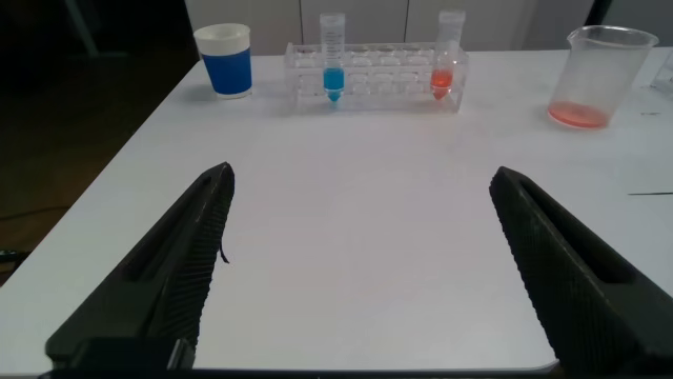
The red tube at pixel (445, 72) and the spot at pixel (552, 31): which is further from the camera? the spot at pixel (552, 31)
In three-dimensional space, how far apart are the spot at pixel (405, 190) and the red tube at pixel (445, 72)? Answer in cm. 19.8 cm
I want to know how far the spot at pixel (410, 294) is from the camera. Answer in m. 0.256 m
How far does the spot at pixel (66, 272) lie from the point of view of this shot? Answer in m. 0.278 m
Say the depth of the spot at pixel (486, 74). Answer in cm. 56.5 cm
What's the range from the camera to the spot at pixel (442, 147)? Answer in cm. 40.2 cm
